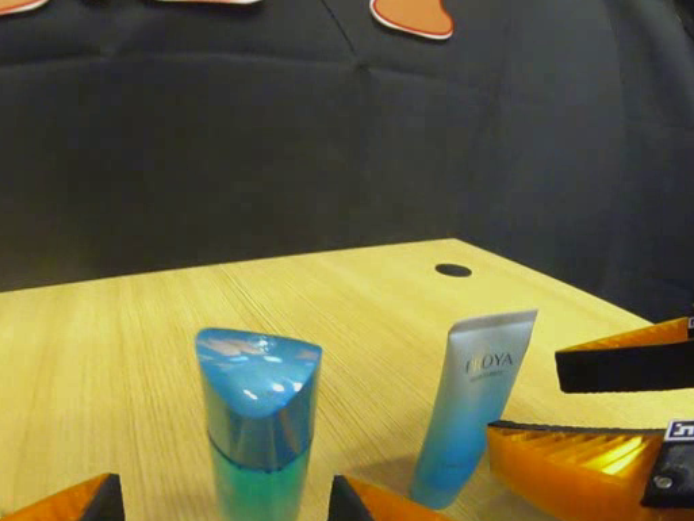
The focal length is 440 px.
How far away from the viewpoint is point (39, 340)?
340mm

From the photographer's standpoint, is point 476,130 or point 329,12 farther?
point 476,130

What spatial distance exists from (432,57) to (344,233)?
1.195 feet

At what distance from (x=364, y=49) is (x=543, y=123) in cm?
44.3

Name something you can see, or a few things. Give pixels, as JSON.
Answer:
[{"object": "tube", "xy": [476, 405]}, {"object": "blue-green bottle", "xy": [255, 452]}]

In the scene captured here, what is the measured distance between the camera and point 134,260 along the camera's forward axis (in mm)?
530

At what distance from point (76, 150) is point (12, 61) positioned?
0.155 meters

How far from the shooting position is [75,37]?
36.2 cm

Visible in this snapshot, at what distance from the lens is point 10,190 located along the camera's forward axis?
39.6cm

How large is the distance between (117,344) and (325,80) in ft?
1.526

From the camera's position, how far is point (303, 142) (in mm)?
582

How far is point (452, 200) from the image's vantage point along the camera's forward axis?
0.775 meters

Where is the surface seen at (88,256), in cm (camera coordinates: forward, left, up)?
(49.1, 33.3, 1.1)

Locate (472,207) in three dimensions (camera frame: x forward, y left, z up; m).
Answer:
(0.807, -0.246, 0.115)

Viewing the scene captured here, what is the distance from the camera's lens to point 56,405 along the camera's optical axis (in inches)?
10.07

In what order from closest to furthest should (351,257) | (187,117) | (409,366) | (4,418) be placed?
(4,418), (409,366), (187,117), (351,257)

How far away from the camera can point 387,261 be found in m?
0.655

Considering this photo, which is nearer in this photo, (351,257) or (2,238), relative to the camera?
(2,238)
